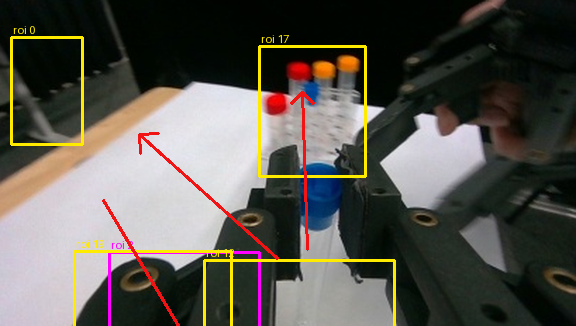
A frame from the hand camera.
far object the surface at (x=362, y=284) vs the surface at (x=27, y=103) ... surface at (x=27, y=103)
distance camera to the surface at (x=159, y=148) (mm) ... 431
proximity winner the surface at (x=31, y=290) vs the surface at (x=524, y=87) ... surface at (x=524, y=87)
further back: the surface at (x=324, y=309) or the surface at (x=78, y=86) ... surface at (x=78, y=86)
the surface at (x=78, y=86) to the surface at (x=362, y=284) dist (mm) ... 2459
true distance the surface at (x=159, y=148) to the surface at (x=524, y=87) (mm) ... 409
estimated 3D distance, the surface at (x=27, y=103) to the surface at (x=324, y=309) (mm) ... 1753
